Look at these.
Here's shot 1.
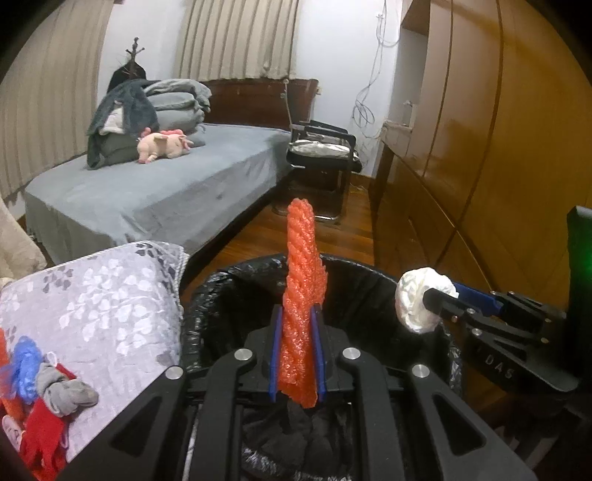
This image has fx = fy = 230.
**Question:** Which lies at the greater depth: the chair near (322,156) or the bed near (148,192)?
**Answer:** the chair

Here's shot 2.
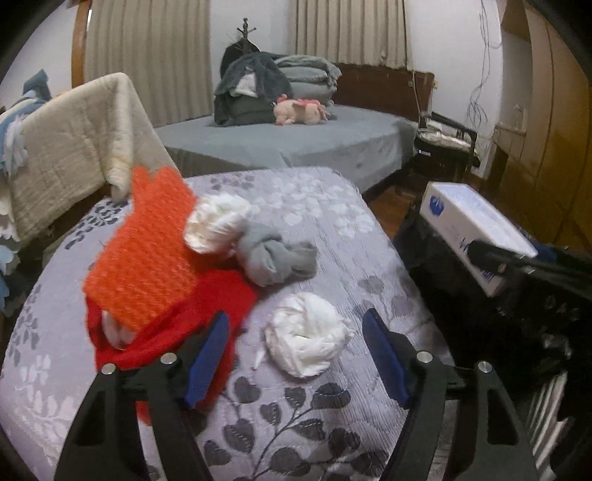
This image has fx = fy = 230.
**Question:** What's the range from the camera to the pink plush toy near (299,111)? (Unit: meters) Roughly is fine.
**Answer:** 1.07 m

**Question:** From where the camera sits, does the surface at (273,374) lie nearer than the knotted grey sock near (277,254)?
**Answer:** yes

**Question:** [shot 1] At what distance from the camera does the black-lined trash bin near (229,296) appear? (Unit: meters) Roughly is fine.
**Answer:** 0.27 m

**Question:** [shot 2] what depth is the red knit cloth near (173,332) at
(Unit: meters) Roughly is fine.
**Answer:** 0.12 m

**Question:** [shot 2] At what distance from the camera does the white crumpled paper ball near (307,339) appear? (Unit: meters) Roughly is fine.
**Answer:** 0.13 m

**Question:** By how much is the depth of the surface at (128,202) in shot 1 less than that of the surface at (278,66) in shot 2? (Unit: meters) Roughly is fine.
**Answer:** 0.56 m

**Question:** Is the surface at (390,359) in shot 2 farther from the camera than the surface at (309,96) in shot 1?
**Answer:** no

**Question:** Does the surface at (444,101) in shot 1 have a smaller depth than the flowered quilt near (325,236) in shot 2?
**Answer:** no

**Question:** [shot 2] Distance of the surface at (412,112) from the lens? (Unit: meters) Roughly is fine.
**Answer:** 1.70 m

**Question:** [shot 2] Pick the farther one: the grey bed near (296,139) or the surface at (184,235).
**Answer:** the grey bed near (296,139)

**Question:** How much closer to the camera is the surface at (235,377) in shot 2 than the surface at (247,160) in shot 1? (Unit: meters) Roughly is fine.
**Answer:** 1.02 m

